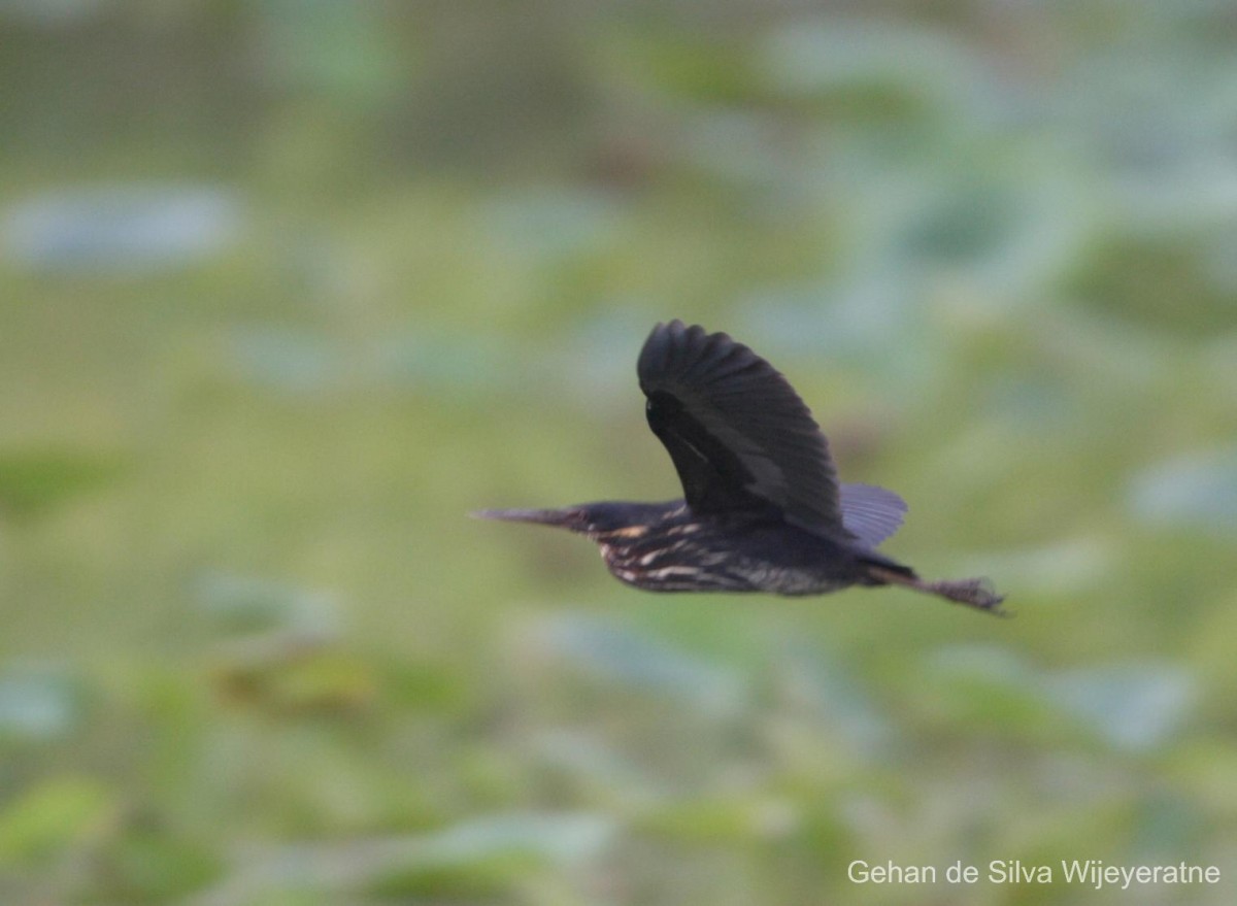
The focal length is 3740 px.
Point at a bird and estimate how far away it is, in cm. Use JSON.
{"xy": [743, 491], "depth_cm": 335.8}
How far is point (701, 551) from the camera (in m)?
3.35
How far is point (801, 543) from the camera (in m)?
3.33
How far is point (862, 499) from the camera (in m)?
3.60
